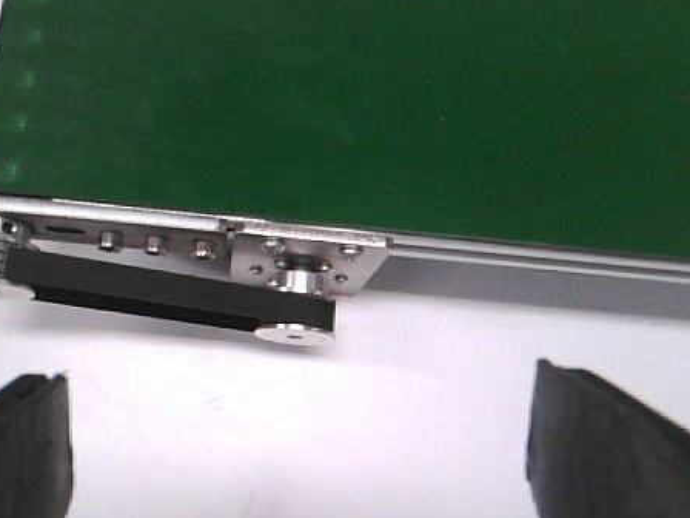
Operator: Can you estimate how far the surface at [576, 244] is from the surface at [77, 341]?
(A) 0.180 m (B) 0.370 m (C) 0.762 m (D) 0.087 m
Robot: A
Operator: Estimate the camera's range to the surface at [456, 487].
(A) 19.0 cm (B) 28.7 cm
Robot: B
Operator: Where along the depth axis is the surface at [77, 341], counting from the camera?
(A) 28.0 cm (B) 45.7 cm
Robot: A
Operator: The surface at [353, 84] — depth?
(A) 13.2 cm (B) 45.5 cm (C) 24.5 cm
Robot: C
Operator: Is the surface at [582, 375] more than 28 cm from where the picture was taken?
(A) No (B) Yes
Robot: A
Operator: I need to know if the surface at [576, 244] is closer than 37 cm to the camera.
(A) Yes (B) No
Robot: A
